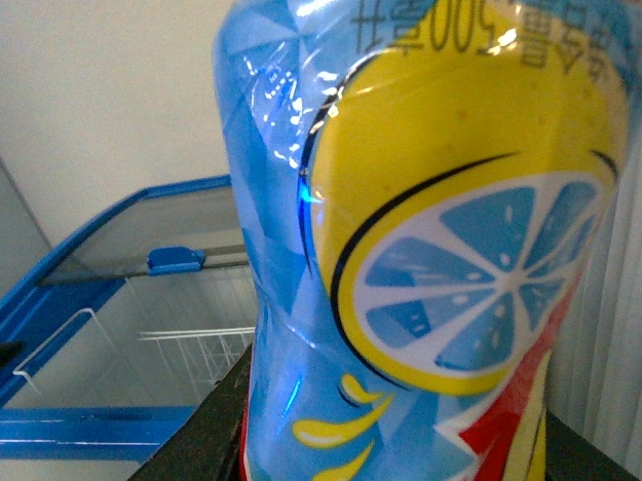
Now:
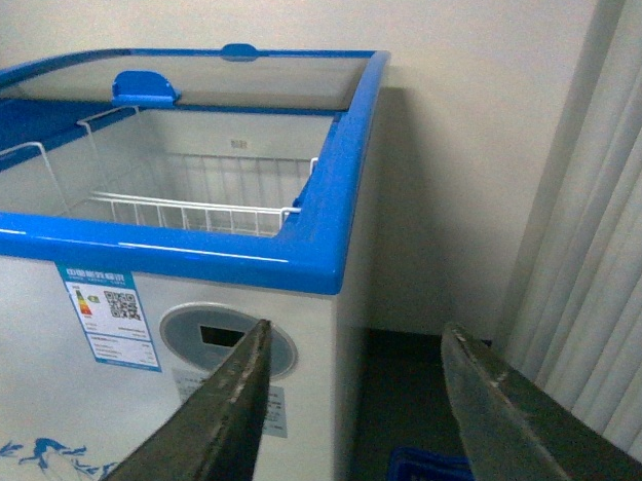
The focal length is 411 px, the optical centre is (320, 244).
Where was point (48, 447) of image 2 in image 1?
out of view
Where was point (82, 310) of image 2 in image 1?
out of view
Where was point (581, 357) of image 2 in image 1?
[620, 418]
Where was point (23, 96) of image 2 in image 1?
[73, 275]
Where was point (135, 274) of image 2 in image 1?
hidden
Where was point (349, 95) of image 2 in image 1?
hidden
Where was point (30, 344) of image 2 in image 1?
out of view
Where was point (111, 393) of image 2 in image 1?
out of view
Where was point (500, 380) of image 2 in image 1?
on the gripper
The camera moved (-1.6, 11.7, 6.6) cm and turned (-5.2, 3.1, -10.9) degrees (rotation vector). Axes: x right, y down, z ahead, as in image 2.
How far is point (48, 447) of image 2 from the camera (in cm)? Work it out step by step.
Same point in image 1: out of view, so can't triangulate
Depth by eye ~ 48.6 cm
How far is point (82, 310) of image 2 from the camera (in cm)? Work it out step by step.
Same point in image 1: out of view, so can't triangulate
Depth by eye ~ 34.0 cm
